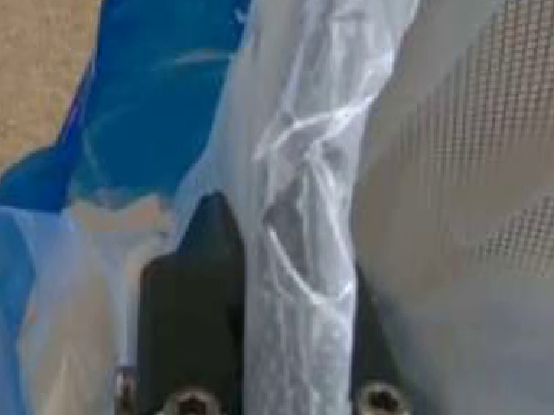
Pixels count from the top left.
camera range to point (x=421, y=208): 229 millimeters.
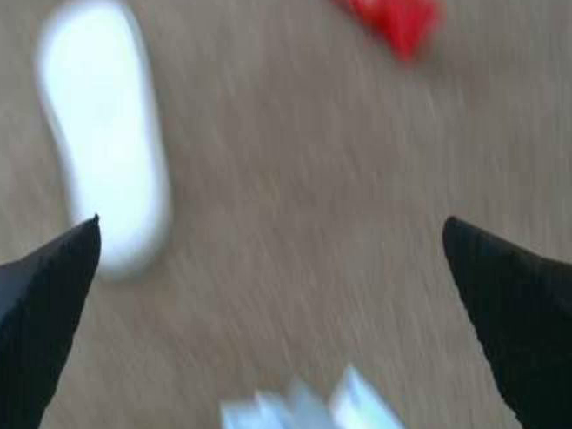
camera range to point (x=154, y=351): 278 millimeters.
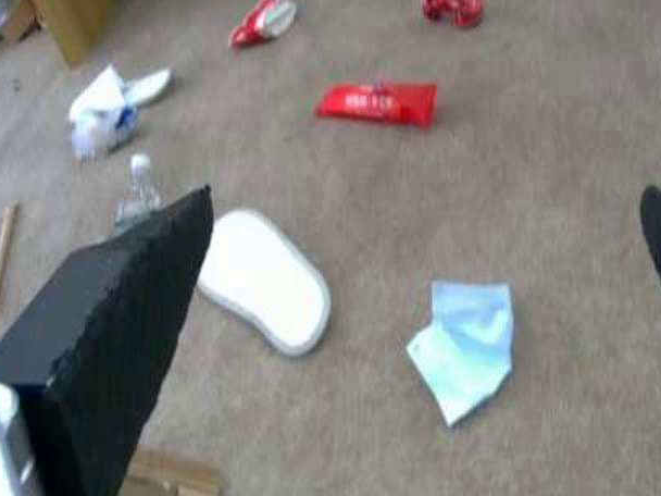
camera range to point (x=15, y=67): 1670 millimeters.
